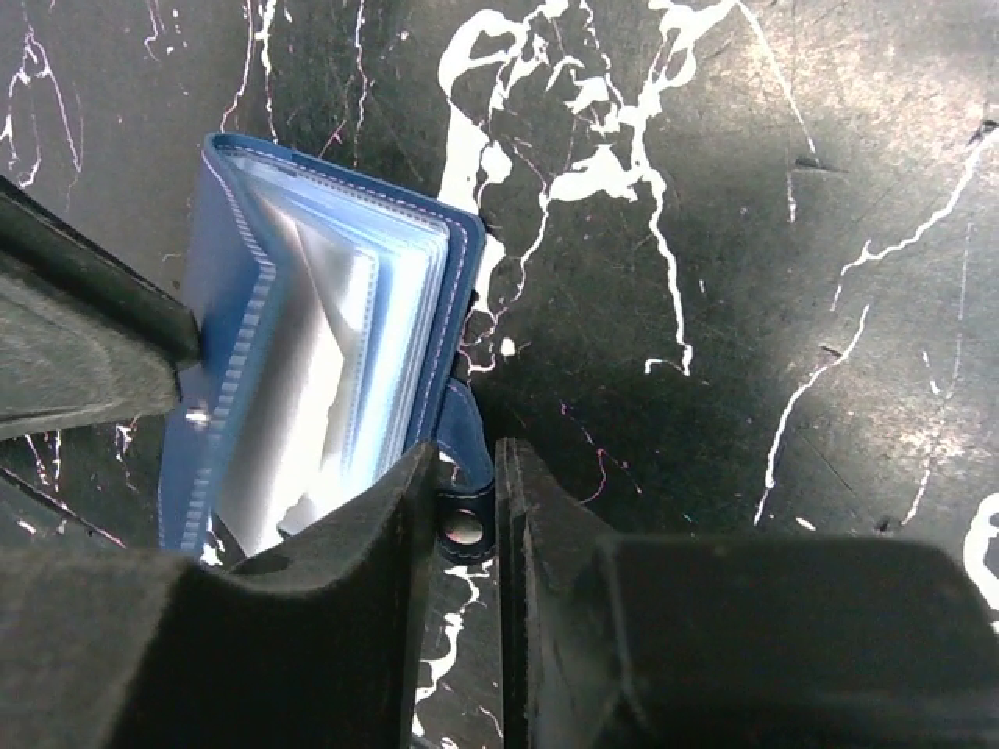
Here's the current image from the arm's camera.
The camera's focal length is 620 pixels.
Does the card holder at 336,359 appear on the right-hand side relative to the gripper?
No.
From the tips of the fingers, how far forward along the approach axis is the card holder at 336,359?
The card holder at 336,359 is 0.7 in ahead.
